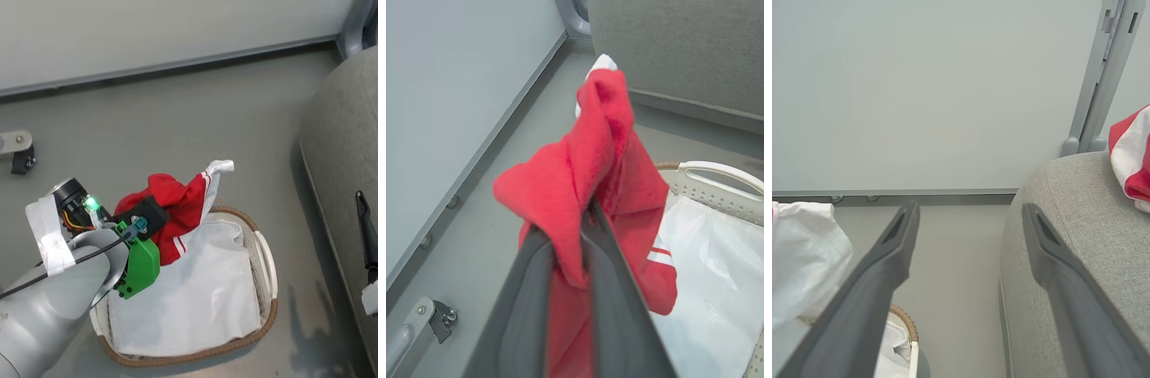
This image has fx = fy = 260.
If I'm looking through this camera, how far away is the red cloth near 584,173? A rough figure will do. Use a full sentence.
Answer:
Along the camera's viewing axis, the red cloth near 584,173 is 9 cm out.
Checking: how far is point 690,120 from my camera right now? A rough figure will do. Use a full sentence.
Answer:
Looking through the camera, point 690,120 is about 54 cm away.
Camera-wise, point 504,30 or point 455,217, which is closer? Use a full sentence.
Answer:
Of point 504,30 and point 455,217, the camera is closer to point 504,30.
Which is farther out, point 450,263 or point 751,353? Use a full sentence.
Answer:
Of point 450,263 and point 751,353, the one with the larger depth is point 450,263.
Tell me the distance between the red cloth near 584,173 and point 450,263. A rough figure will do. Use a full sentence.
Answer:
Measured in 3D, the distance from the red cloth near 584,173 to point 450,263 is 60 cm.
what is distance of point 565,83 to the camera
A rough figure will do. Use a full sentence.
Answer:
The z-distance from the camera to point 565,83 is 70 cm.
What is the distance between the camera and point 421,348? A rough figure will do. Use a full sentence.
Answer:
Measured from the camera, point 421,348 is 51 cm away.
